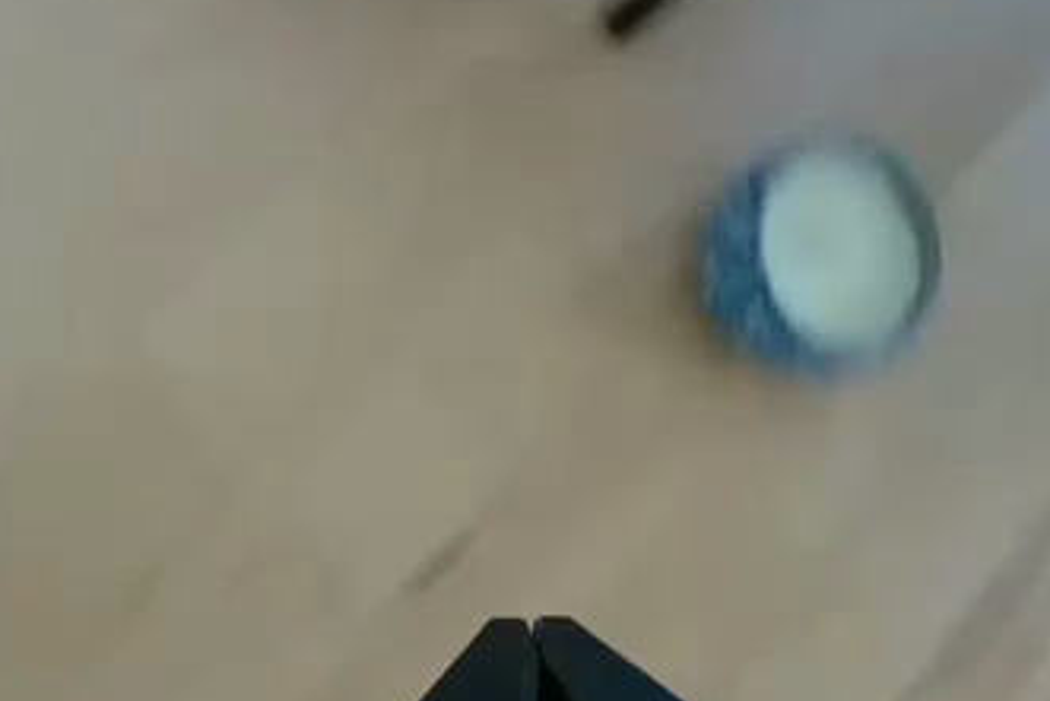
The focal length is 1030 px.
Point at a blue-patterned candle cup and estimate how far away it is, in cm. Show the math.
Pixel: (823, 236)
Endpoints: (702, 256), (940, 256)
Size in pixels = 940 − 702 = 238 px
Real size ≈ 6.7 cm
Distance from the camera = focal length × real size / size in pixels = 1030 × 6.7 / 238 = 29.0 cm
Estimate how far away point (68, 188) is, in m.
0.250
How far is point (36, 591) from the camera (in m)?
0.247
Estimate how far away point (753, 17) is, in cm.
30.2
